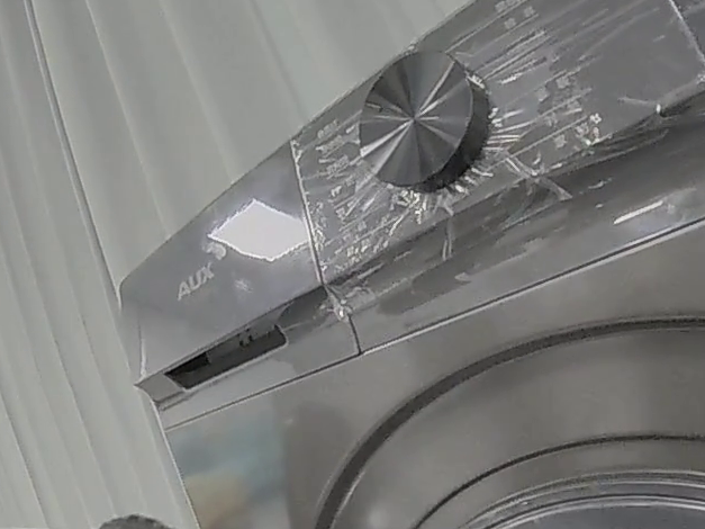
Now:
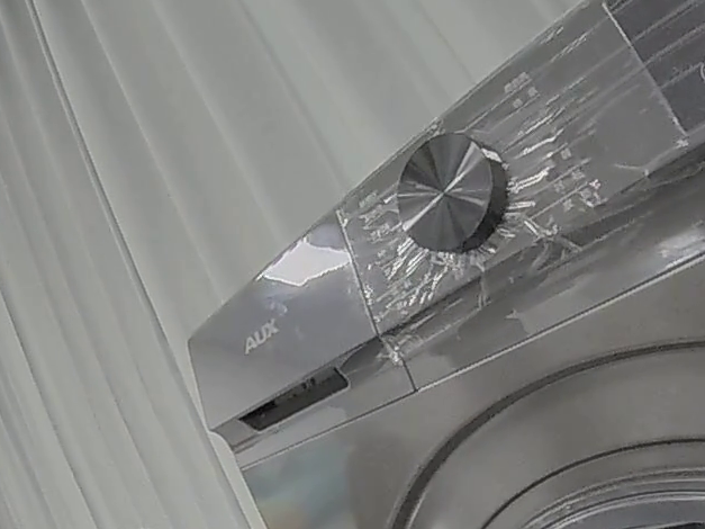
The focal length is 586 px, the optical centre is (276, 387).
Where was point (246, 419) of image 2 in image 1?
[173, 374]
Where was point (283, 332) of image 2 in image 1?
[220, 278]
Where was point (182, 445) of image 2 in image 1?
[123, 408]
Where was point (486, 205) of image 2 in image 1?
[460, 138]
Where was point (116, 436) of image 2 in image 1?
[58, 392]
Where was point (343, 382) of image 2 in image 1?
[281, 338]
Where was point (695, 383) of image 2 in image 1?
[690, 369]
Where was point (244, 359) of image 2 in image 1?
[177, 307]
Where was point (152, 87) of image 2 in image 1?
[126, 29]
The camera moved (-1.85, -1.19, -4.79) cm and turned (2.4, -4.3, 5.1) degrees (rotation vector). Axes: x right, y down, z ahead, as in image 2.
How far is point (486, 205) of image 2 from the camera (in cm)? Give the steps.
Match in image 1: (460, 138)
Lens distortion: too large to triangulate
Depth by eye ≈ 26.1 cm
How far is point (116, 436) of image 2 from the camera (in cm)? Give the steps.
Match in image 1: (58, 392)
Lens distortion: too large to triangulate
Depth by eye ≈ 162.3 cm
